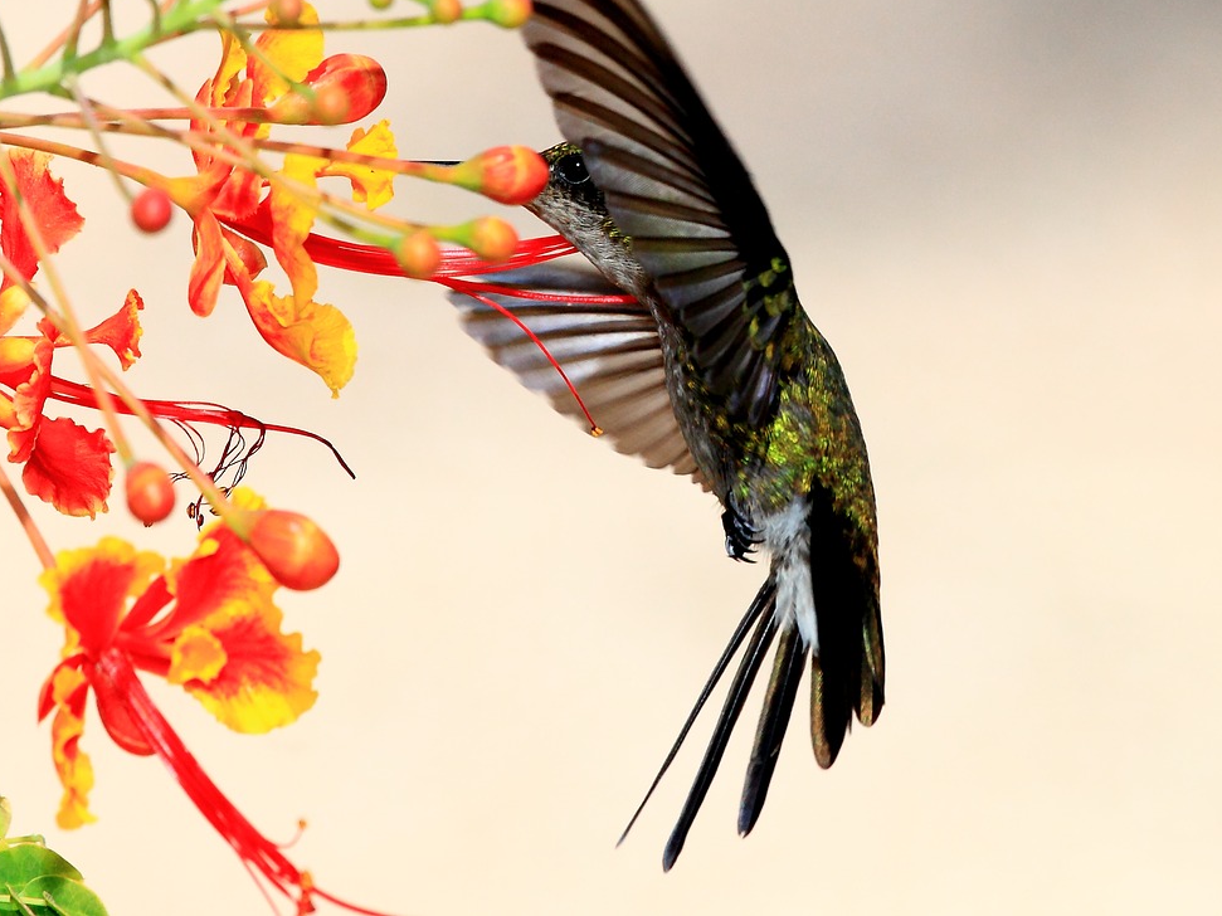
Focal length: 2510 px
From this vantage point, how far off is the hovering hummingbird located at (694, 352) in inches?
14
